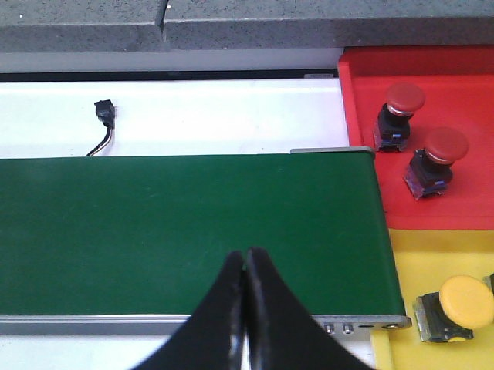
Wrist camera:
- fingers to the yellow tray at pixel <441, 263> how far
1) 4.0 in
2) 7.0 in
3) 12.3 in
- 3
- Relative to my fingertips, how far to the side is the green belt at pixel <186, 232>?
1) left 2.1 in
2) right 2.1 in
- 1
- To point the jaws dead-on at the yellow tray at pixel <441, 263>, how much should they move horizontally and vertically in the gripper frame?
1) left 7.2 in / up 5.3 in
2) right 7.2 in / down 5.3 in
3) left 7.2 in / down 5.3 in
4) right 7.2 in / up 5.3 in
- 2
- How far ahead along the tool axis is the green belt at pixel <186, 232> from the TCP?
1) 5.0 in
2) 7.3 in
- 2
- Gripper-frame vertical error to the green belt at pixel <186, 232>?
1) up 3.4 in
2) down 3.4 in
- 2
